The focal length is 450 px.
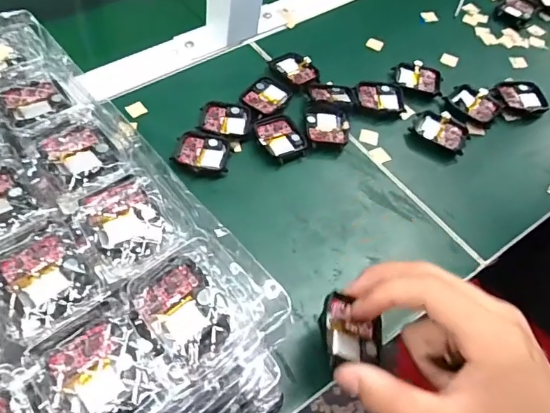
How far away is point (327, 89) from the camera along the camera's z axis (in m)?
0.436

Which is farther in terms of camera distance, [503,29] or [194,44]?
[503,29]

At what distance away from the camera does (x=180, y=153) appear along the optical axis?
36.8cm

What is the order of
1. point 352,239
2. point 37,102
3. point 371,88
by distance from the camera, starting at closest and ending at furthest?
point 37,102
point 352,239
point 371,88

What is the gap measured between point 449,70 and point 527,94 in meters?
0.073

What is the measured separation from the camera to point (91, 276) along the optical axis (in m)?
0.203

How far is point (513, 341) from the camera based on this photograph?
237mm

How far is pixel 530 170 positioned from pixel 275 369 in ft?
1.034

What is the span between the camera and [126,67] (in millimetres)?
439

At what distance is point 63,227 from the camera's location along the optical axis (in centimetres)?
21.4

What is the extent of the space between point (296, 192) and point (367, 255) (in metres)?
0.074

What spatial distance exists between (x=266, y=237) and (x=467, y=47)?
323 mm

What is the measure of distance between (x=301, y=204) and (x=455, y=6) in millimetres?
331

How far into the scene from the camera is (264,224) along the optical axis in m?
0.358

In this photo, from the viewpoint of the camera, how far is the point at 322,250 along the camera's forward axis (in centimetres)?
35.4

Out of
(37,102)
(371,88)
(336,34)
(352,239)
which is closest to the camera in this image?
(37,102)

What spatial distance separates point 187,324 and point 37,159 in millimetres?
126

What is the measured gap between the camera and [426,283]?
25.3 cm

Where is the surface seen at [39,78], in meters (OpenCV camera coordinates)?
(-0.152, -0.083, 0.272)

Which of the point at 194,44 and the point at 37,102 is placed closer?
the point at 37,102

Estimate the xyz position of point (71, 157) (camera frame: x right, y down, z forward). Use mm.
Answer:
(-116, -28, 243)

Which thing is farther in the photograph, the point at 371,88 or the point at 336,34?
the point at 336,34

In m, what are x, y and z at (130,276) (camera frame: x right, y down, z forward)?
(-0.069, 0.033, 0.206)
